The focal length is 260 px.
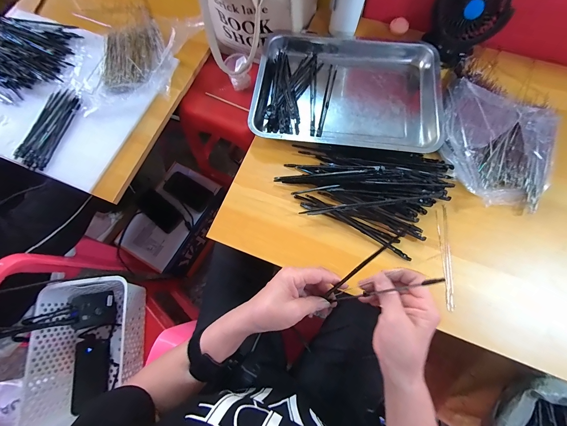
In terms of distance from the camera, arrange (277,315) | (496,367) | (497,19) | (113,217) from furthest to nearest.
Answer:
(113,217)
(496,367)
(497,19)
(277,315)

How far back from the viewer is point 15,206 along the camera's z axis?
0.589 m

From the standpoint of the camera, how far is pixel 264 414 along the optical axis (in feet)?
0.928

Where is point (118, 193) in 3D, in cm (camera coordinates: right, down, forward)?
(-34.1, -4.1, 53.0)

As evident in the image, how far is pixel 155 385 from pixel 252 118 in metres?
0.432

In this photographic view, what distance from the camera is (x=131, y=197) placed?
37.24 inches

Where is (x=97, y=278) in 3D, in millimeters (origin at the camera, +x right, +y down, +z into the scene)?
(-418, 147, 575)

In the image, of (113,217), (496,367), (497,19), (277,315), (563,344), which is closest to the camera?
(277,315)

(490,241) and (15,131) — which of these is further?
(15,131)

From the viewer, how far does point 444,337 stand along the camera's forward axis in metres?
0.588

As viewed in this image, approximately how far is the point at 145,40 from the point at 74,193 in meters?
0.410

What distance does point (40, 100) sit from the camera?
592 millimetres

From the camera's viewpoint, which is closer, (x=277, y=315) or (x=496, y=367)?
(x=277, y=315)

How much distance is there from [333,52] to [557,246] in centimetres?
54.7

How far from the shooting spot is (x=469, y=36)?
18.81 inches

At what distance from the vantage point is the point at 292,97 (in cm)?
50.3

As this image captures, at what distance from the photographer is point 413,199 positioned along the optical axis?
42.0 cm

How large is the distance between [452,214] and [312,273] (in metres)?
0.286

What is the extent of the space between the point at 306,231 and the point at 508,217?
1.105 feet

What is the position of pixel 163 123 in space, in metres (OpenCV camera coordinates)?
(-0.272, -0.202, 0.578)

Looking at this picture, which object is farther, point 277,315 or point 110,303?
point 110,303

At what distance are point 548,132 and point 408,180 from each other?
27.8cm

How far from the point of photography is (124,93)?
57.4 centimetres
